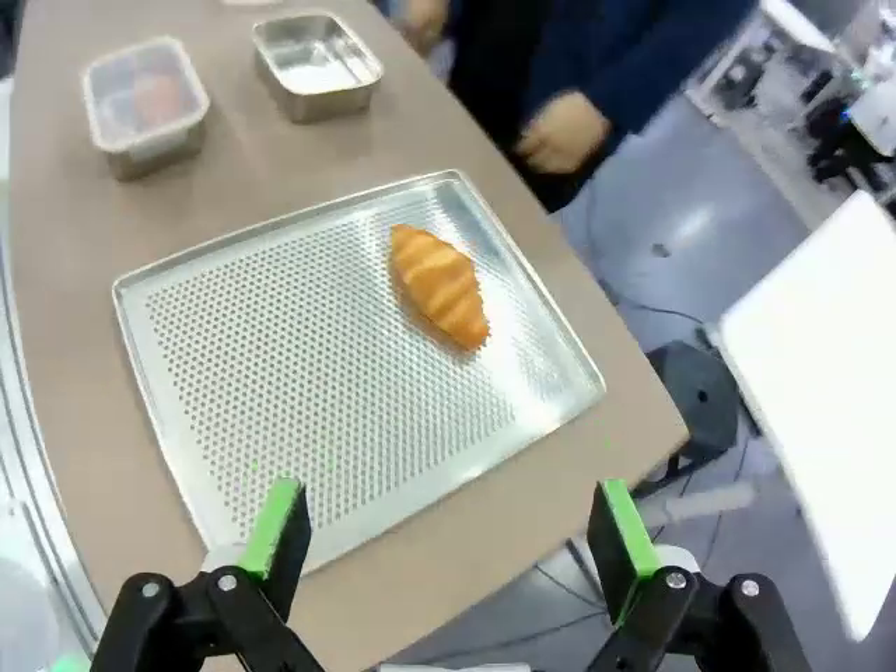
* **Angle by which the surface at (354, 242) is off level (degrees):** 1
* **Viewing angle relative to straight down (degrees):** 30
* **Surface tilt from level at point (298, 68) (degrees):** 1
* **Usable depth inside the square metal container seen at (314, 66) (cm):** 5
